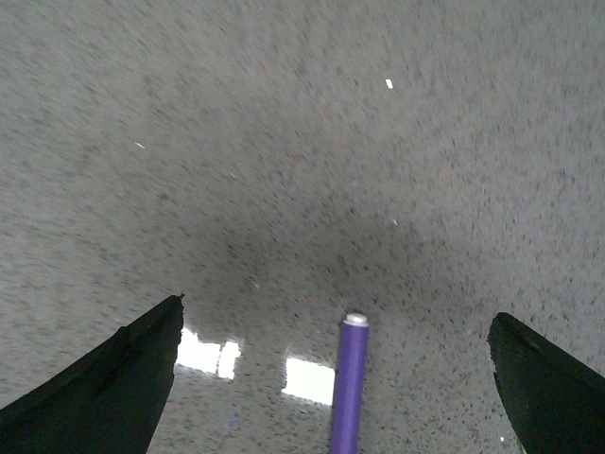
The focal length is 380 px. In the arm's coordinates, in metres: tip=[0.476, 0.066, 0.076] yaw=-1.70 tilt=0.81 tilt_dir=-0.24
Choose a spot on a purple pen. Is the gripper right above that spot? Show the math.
Purple pen: pixel (355, 328)
Going straight down, the gripper lands at: (289, 327)
Gap right in the picture ≈ 0.036 m
Gap up in the picture ≈ 0.000 m
Picture right, in the arm's axes = (cos(yaw), sin(yaw)) = (cos(-1.70), sin(-1.70)) = (-0.129, -0.992)
Picture up, in the arm's axes = (-sin(yaw), cos(yaw)) = (0.992, -0.129)
Move = gap right × picture right + gap up × picture up = 0.036 × (-0.129, -0.992) + 0.000 × (0.992, -0.129) = (-0.005, -0.036) m
Target = tip + move = (0.476, 0.066) + (-0.005, -0.036) = (0.471, 0.030) m
Length of the move = √((-0.005)² + (-0.036)²) = 0.036 m
Lined up (within 0.02 m)? 0.036 ≥ 0.02, so no
